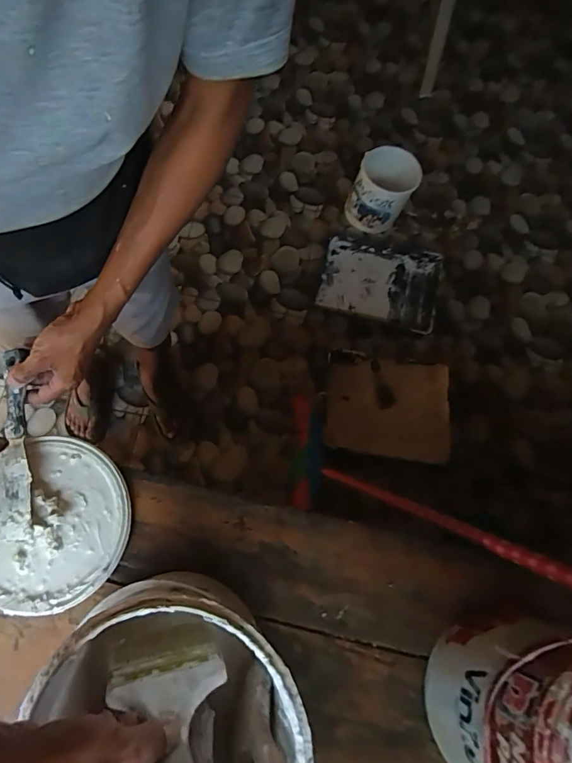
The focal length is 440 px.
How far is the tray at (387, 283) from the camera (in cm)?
140.7
